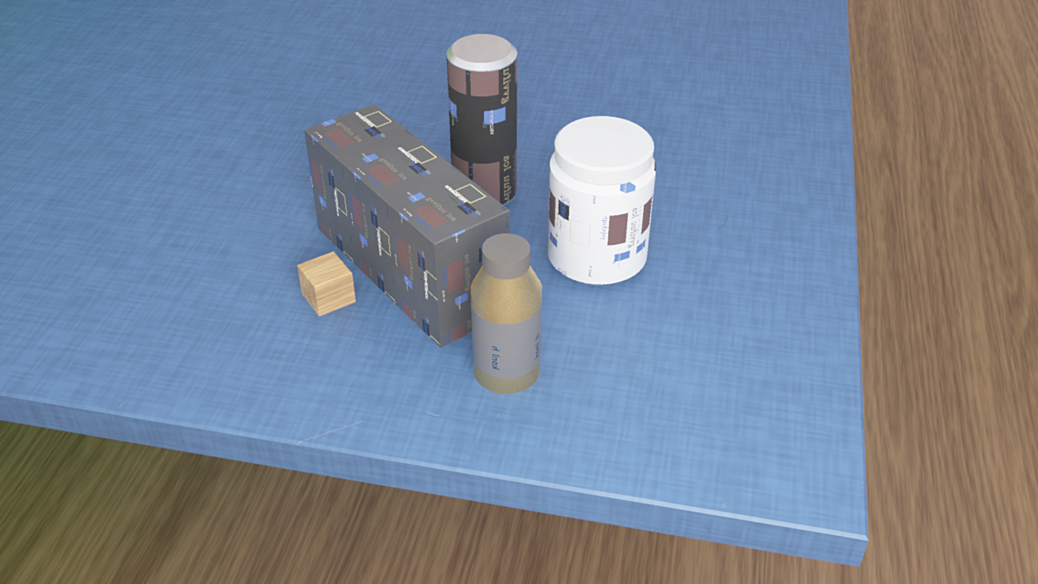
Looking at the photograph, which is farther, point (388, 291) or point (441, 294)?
point (388, 291)

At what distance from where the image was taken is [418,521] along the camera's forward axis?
4.831ft

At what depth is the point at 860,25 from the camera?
2555 mm

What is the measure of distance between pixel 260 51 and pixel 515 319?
538 millimetres

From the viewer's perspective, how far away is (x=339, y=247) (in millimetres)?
849

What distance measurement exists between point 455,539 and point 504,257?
0.854 m

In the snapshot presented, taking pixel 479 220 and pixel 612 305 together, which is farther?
pixel 612 305

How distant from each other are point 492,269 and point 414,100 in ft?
1.276

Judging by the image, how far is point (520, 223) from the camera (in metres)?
0.878

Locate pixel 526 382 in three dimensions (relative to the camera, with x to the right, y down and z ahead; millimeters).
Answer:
(5, 60, 733)

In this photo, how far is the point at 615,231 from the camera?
78.1 cm

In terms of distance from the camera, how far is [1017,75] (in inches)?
93.74

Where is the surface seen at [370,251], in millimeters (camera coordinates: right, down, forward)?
(-109, -30, 800)

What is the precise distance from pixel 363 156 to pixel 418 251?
97 millimetres

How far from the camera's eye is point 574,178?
2.502ft

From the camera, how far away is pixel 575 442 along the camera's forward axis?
0.702 meters

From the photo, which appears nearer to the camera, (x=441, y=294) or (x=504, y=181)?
(x=441, y=294)

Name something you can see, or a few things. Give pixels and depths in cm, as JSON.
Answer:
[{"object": "box", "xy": [402, 216], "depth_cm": 72.9}, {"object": "block", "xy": [326, 283], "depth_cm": 77.8}]
